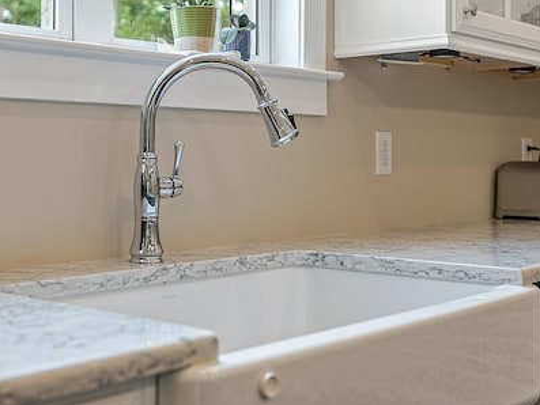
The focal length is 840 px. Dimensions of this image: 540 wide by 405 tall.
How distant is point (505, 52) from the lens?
2.03 metres

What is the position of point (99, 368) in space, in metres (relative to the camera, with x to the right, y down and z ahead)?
(-0.15, 0.15, 0.73)

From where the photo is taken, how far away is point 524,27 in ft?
6.87

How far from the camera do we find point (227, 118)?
1.71 metres

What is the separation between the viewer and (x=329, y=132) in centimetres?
198

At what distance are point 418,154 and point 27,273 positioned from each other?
1277 millimetres

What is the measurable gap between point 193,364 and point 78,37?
859 mm

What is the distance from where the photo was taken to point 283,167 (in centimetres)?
186

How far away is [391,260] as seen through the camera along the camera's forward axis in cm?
152

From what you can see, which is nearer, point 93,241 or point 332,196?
point 93,241

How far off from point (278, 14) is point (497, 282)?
2.77 ft

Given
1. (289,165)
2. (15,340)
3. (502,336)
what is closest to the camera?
(15,340)

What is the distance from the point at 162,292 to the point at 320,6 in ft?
2.84

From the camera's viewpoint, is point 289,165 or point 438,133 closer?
point 289,165

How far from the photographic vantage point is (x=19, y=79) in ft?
4.34

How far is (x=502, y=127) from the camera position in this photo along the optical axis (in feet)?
8.70

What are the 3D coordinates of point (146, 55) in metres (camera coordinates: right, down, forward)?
(-0.22, -0.27, 1.49)

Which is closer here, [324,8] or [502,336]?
[502,336]

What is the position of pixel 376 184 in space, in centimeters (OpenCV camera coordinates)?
(27, -5, 213)

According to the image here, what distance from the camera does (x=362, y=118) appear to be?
6.81 ft

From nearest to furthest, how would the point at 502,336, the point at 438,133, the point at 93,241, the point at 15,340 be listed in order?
the point at 15,340 < the point at 502,336 < the point at 93,241 < the point at 438,133

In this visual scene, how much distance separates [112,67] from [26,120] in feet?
0.63

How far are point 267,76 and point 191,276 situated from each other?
52 centimetres
